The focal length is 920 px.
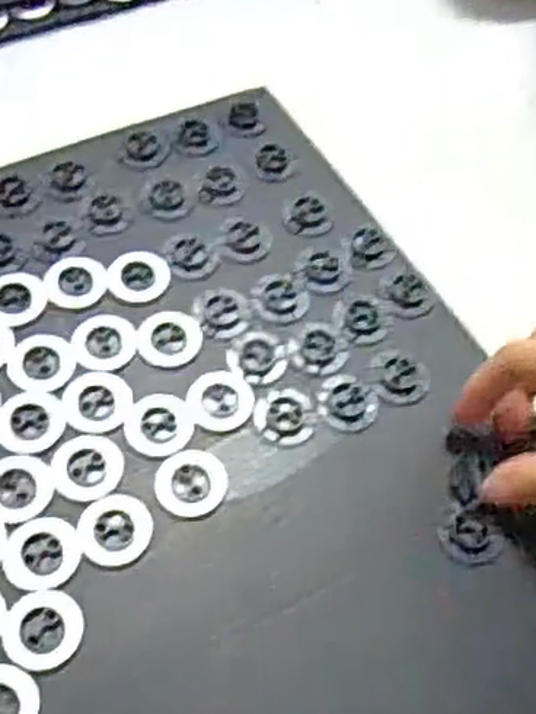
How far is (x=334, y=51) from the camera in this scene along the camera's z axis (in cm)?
54.1

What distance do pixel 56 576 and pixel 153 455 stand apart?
0.206ft

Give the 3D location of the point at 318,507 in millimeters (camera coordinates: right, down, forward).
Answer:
(21, 63, 385)

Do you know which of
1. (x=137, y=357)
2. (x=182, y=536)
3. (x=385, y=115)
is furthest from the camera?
(x=385, y=115)

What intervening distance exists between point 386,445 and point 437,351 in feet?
0.185

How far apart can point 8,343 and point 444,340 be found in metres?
0.200

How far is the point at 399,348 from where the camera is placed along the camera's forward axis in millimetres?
425

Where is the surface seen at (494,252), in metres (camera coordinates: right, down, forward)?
(0.119, -0.055, 0.484)

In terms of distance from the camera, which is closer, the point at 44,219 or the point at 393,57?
the point at 44,219

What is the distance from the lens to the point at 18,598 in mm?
348

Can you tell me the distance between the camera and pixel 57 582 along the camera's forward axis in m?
0.354

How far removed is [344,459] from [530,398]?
0.282 ft

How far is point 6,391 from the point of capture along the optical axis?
0.394 metres

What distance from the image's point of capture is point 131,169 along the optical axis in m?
0.469

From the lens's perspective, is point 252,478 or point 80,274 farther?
point 80,274

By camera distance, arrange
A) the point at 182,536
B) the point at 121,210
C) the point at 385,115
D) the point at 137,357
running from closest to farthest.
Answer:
the point at 182,536, the point at 137,357, the point at 121,210, the point at 385,115

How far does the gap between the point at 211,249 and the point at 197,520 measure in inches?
5.47

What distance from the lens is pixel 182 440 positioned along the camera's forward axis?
39.0cm

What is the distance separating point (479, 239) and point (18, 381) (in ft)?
0.816

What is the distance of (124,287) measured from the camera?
0.428 meters

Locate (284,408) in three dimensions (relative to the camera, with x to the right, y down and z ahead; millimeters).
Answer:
(7, 23, 403)

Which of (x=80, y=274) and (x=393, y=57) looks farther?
(x=393, y=57)

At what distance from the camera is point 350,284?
0.442m
